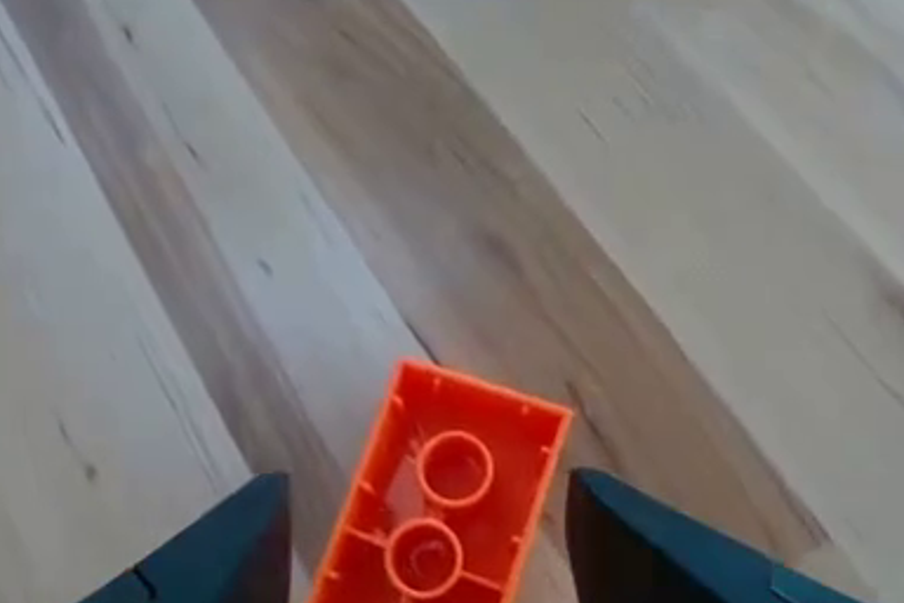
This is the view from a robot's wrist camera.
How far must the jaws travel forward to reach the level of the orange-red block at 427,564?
15 millimeters.

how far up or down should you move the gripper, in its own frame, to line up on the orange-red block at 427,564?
21 millimeters down.

